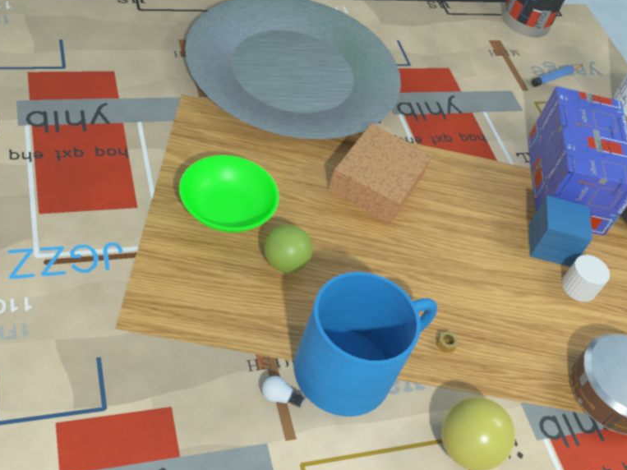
In this image, which is closer: pixel x=570, y=66 or the nut at x=449, y=338?
The nut at x=449, y=338

How far away from the viewer does pixel x=336, y=16 sit, in cm? A rough figure will do.
98cm

the depth at the plate at x=292, y=66, in cm? A rough figure will do.
93cm

How far into the scene is the box at x=583, y=155, counting from the camera, in cm? A rough figure will do.
81cm

Give an estimate of the distance between the plate at x=292, y=66 and the pencil at x=555, y=75. (Unit: cm) A rough figure will do.
33cm

So how far is the box at x=583, y=155 from pixel x=336, y=16, in cm? A rough figure will do.
34cm

whether pixel x=560, y=264 is farther from the viewer than pixel x=337, y=53
Write 1 for yes and 0 for no.
0

